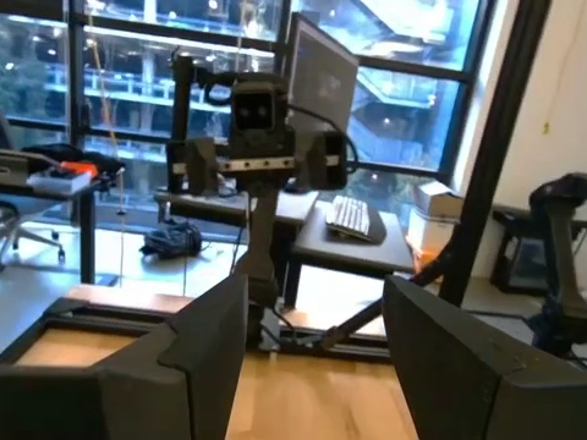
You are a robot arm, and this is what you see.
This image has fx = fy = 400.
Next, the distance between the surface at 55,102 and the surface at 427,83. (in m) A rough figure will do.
3.2 m
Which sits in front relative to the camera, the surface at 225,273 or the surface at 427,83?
The surface at 225,273
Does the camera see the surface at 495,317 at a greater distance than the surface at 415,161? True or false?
False
